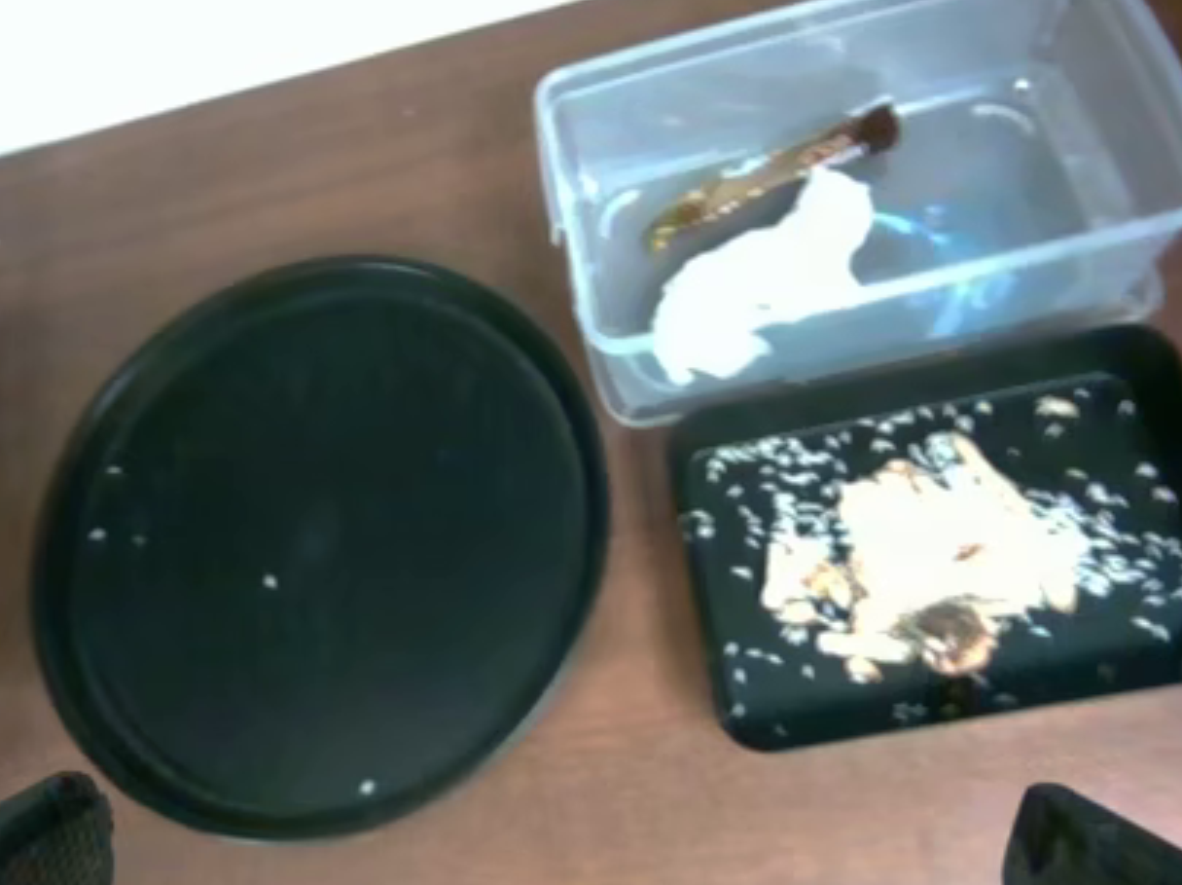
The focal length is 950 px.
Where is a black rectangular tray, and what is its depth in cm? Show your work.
Position in the image: (1139, 641)
Endpoints: (947, 356), (1009, 707)
Size in the image = sqrt((1009 - 947)^2 + (707 - 356)^2) = 356 px
Actual size ≈ 19.0 cm
Depth = focal length * actual size / size in the image = 950 * 19.0 / 356 = 50.7 cm
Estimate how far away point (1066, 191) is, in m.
0.571
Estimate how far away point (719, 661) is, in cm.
50.8
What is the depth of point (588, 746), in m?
0.509
